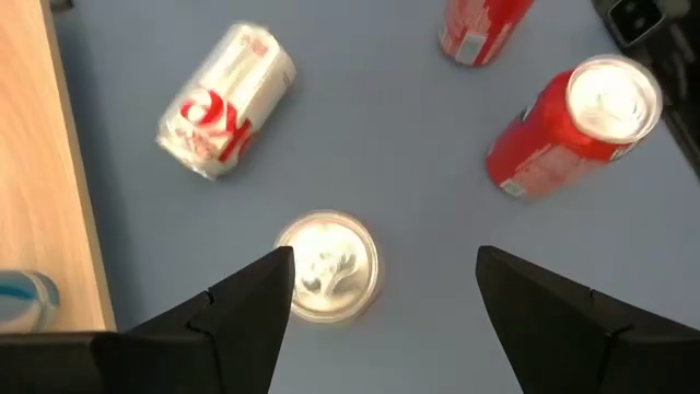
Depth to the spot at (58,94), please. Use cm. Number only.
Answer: 27
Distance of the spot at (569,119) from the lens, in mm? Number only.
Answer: 206
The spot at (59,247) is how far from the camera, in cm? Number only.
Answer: 24
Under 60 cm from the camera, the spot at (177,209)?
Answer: yep
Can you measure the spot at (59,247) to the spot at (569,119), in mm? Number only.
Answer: 342
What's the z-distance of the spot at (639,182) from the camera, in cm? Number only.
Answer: 32
